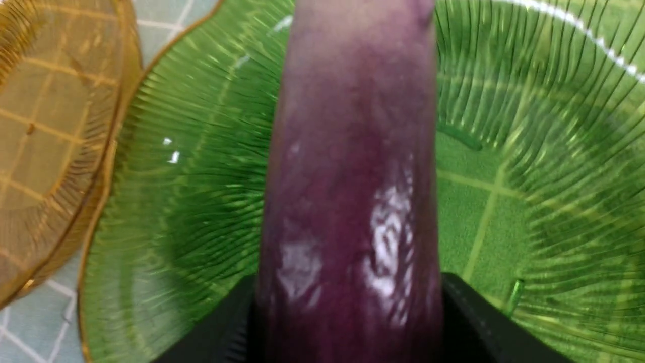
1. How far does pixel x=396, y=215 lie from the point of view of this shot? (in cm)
8.7
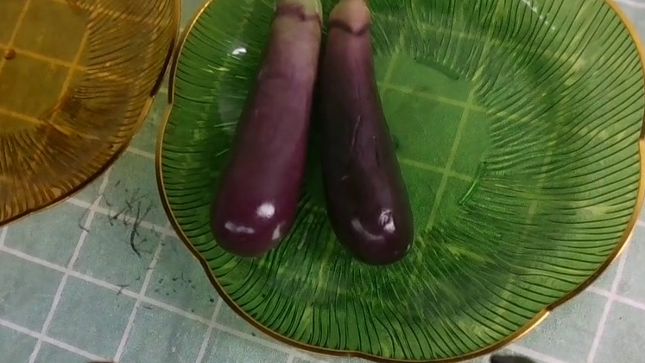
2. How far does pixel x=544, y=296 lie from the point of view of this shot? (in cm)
37.8
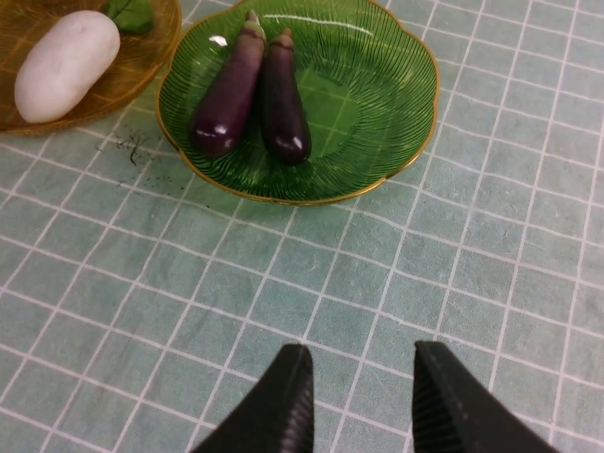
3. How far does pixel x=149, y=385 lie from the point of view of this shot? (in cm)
42.7
